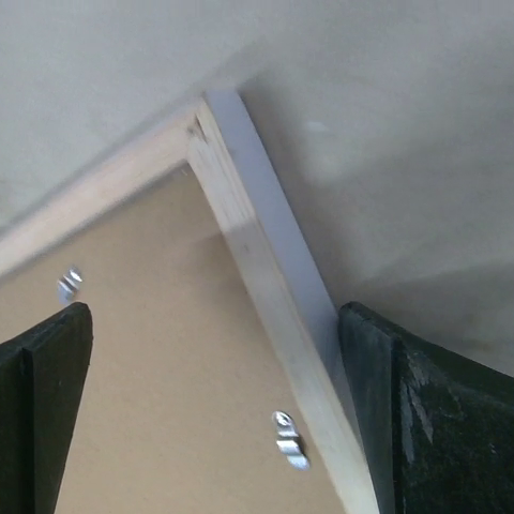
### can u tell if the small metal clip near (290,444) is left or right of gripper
Right

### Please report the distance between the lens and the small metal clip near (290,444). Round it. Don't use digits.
Seventeen centimetres

